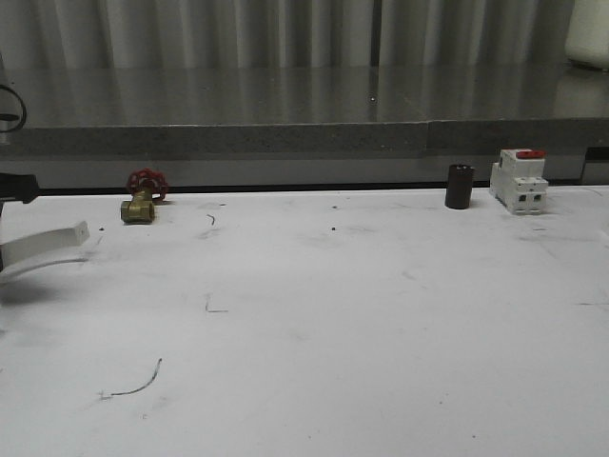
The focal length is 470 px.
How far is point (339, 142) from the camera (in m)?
0.625
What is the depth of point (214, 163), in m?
0.651
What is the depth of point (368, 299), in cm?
41.6
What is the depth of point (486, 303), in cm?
41.0
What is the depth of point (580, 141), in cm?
62.6
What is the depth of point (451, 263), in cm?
47.3
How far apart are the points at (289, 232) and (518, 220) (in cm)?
27.5
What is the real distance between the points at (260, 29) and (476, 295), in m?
1.026
